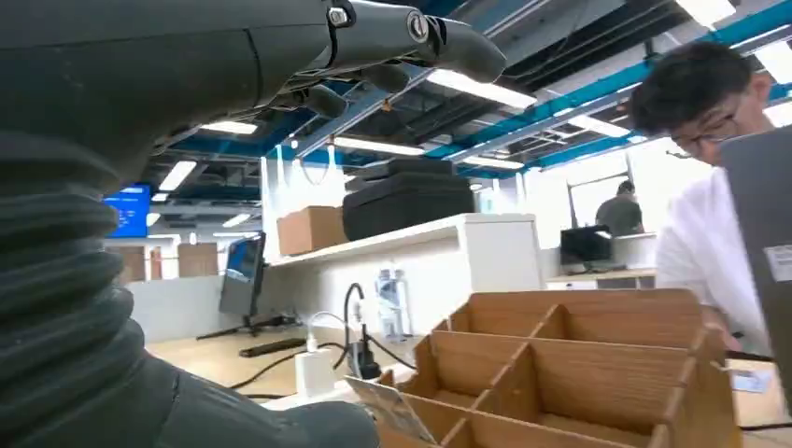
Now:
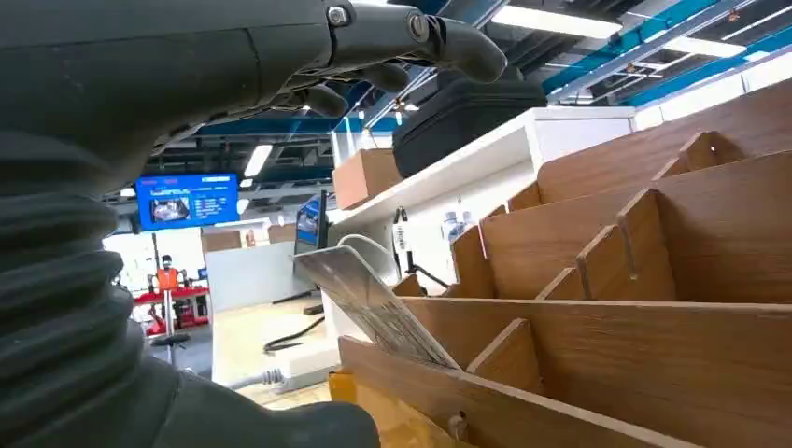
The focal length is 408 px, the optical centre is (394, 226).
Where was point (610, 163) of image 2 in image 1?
[516, 310]
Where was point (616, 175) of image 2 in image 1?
[519, 318]
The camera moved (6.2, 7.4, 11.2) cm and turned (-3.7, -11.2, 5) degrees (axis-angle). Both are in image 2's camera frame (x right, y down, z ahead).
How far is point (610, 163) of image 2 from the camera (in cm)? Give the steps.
Same point in image 1: (516, 310)
Lens distortion: small
Corrected for the turn = (516, 310) rotated by (3.7, 11.2, -5) degrees = (614, 273)
Shift in y = 273 - 163 = 110 px
Pixels from centre = 273 - 226 = 47 px
Depth = (focal length * move down - pixels from centre * move ahead) / shift = (408 * 7.4 - 47 * 11.2) / 110 = (3019.2 - 526.4) / 110 = 2492.8 / 110 = 22.7 cm
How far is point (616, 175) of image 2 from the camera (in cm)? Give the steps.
Same point in image 1: (519, 318)
Lens distortion: small
Corrected for the turn = (519, 318) rotated by (3.7, 11.2, -5) degrees = (618, 282)
Shift in y = 282 - 175 = 107 px
Pixels from centre = 282 - 226 = 56 px
Depth = (focal length * move down - pixels from centre * move ahead) / shift = (408 * 7.4 - 56 * 11.2) / 107 = (3019.2 - 627.2) / 107 = 2392 / 107 = 22.4 cm
